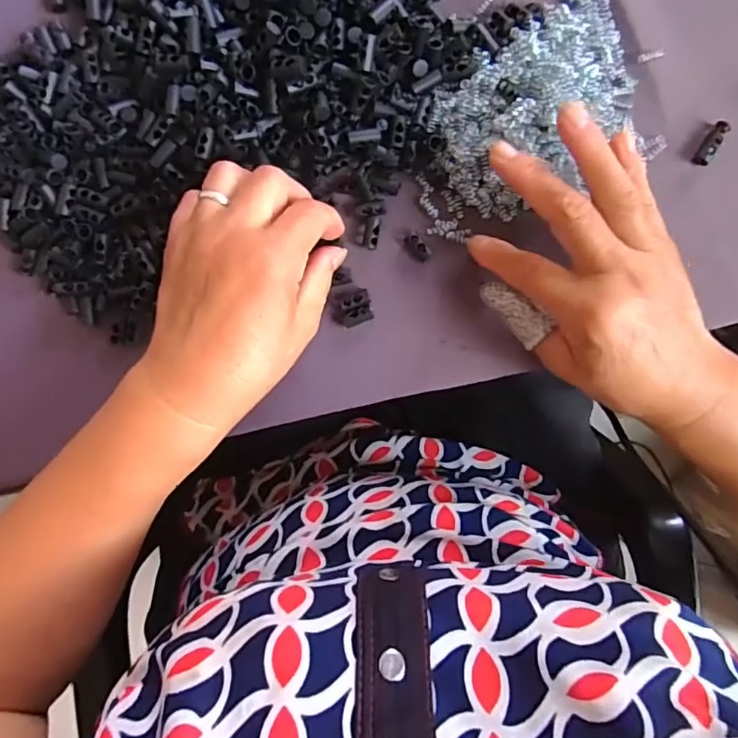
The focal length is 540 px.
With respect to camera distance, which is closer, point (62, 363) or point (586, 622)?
point (586, 622)

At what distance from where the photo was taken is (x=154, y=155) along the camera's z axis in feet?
1.006

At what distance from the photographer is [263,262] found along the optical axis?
245 millimetres

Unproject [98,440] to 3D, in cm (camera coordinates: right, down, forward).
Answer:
(-13.2, 3.4, 27.3)

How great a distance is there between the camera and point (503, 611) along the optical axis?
0.764ft

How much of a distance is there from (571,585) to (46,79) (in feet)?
1.264

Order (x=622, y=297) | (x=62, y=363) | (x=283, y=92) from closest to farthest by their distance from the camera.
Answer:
(x=622, y=297)
(x=283, y=92)
(x=62, y=363)

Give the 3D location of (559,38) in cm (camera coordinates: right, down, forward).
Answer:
(10.5, -18.2, 28.6)

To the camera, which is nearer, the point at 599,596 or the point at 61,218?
the point at 599,596

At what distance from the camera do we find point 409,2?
0.297m

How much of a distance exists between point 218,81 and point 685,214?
276mm

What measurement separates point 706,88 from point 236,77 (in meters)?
0.267

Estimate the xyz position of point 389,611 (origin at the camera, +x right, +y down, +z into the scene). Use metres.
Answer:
(0.009, 0.099, 0.232)

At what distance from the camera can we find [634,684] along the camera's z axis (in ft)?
0.669

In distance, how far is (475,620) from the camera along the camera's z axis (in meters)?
0.231

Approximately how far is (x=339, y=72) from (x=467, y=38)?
0.076 meters

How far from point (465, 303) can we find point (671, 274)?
11.0 cm

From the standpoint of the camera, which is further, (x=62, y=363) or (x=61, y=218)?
(x=62, y=363)

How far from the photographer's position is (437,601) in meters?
0.236

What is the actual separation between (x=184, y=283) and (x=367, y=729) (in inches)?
7.84

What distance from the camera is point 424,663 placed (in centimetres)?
22.0

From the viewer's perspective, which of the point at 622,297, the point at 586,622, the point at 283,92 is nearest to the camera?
the point at 586,622

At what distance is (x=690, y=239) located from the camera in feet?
1.013
